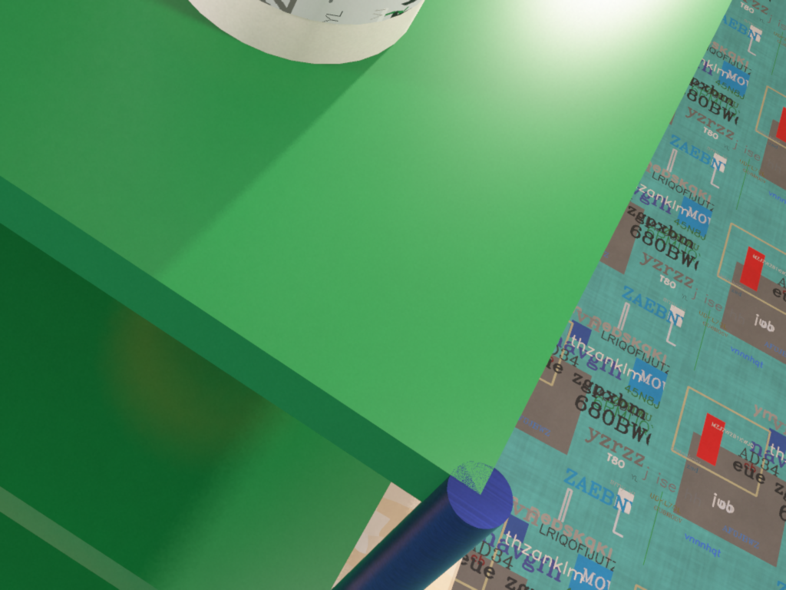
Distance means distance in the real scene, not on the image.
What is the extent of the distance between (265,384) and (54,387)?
0.463ft

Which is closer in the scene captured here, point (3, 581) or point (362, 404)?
point (362, 404)

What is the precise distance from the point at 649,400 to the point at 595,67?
1491 millimetres

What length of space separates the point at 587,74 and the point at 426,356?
0.104 meters

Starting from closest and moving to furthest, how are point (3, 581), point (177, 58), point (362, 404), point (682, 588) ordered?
1. point (362, 404)
2. point (177, 58)
3. point (3, 581)
4. point (682, 588)

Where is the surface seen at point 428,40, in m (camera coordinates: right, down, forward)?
(0.009, -0.064, 0.355)

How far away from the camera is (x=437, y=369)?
1.008ft

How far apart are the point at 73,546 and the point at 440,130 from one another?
6.56 inches

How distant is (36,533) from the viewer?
16.29 inches

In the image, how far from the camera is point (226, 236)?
0.304 meters

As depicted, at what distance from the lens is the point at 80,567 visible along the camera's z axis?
540 mm

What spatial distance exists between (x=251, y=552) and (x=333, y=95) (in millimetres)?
152

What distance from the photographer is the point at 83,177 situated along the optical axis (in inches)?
11.74

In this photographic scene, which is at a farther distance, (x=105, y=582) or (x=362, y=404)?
(x=105, y=582)

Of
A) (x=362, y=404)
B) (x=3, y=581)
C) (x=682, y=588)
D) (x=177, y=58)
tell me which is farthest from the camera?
(x=682, y=588)

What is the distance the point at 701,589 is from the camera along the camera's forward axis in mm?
1711

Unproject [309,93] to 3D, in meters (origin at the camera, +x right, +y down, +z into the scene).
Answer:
(-0.020, -0.047, 0.332)

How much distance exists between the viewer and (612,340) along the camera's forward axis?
6.070 feet

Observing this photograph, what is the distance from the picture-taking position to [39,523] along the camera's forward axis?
408mm

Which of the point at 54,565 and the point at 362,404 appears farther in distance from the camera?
the point at 54,565

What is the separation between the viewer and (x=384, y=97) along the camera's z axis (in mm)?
340

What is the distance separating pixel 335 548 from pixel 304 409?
0.138 m

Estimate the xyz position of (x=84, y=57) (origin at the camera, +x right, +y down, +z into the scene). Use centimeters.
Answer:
(-6.8, -5.3, 31.4)
